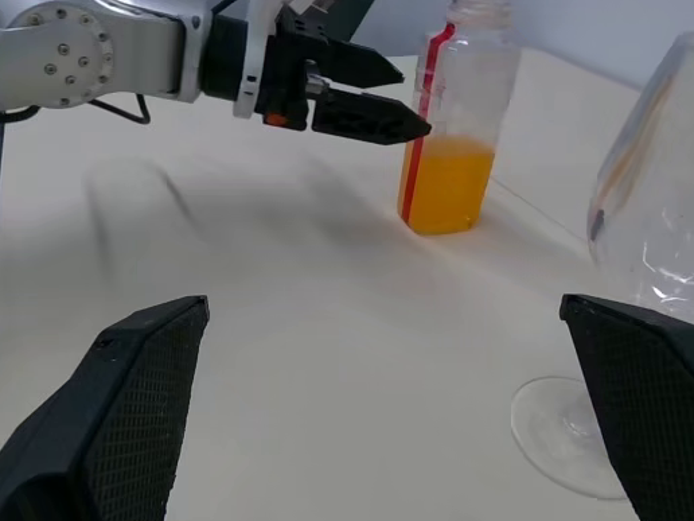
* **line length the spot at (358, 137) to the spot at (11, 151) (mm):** 291
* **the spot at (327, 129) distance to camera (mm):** 315
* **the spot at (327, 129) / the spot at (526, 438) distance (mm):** 198
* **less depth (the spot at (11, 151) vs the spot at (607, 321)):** spot at (607, 321)
